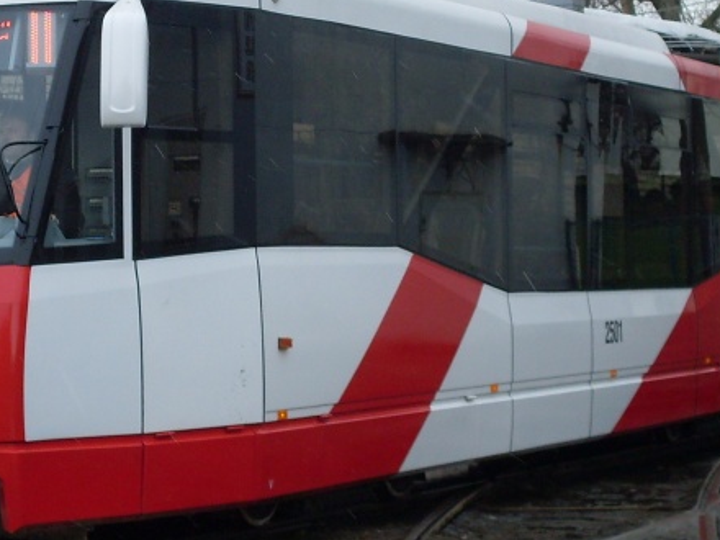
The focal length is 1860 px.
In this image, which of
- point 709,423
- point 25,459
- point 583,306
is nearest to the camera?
point 25,459

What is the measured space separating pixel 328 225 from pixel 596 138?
138 inches

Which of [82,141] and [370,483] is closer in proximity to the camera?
[82,141]

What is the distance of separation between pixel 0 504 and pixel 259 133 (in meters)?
2.25

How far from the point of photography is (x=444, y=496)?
38.1ft

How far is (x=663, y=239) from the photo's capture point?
526 inches

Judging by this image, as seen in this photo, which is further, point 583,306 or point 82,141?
point 583,306

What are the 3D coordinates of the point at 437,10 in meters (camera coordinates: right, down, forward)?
(0.45, -1.49, 10.67)

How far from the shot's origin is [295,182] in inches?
369

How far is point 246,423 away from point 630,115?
202 inches

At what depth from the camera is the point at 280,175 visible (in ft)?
30.4

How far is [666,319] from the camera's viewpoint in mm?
13347

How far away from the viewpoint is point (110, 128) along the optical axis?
831cm

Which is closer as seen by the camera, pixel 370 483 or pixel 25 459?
pixel 25 459

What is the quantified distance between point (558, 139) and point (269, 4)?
3352 millimetres

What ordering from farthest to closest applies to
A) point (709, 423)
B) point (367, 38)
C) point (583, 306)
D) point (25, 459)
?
point (709, 423) → point (583, 306) → point (367, 38) → point (25, 459)

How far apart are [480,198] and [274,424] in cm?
246

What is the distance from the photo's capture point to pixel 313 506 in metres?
10.4

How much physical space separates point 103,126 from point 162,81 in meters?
0.66

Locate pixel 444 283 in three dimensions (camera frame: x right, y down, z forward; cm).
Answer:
(47, 8, 1057)

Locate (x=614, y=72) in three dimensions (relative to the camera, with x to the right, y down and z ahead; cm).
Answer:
(175, -136, 1288)

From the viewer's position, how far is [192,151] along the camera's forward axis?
8802 millimetres

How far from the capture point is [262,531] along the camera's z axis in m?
9.98
